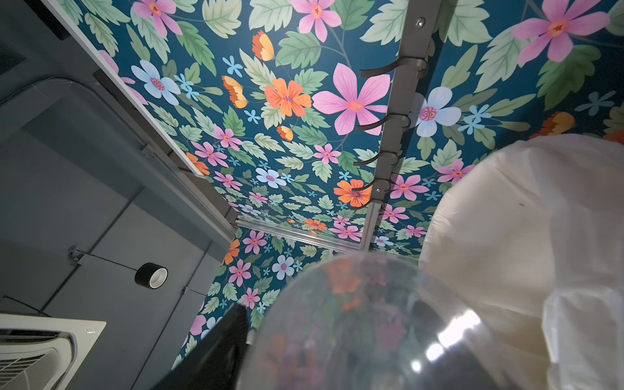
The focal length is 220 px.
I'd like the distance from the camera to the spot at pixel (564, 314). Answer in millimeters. 107 mm.
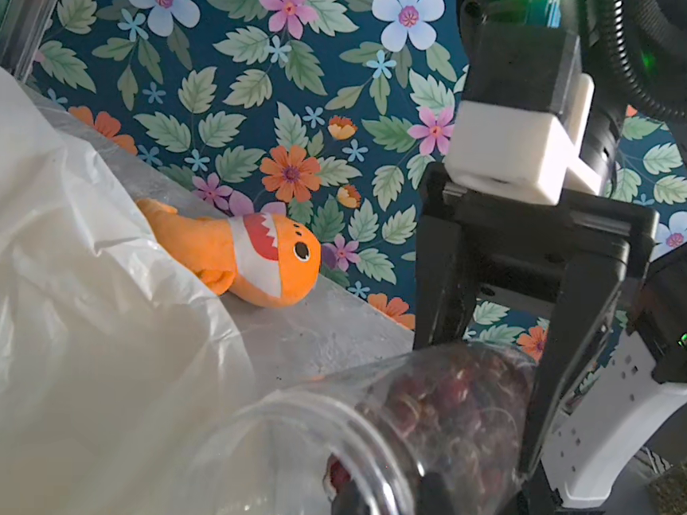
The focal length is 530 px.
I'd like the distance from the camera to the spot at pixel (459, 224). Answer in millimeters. 210 mm.
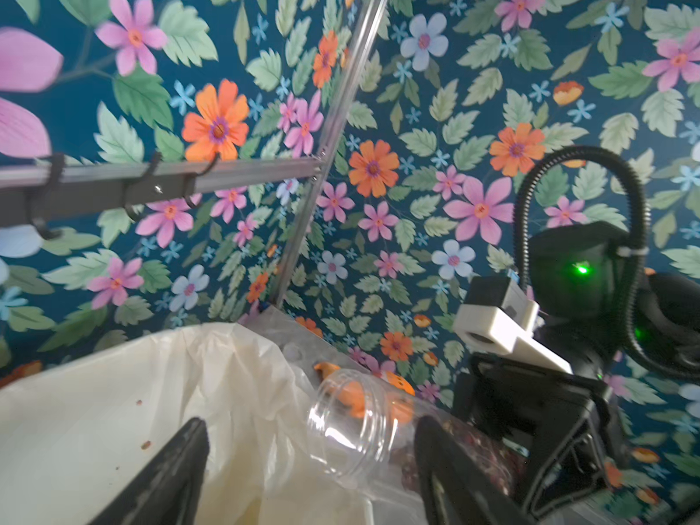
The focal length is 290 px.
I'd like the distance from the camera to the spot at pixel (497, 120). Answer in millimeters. 588 mm.
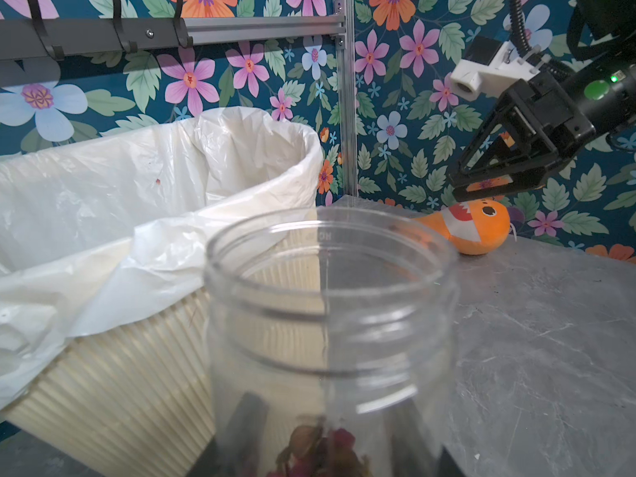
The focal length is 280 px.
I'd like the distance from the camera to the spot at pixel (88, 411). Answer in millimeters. 159 mm.
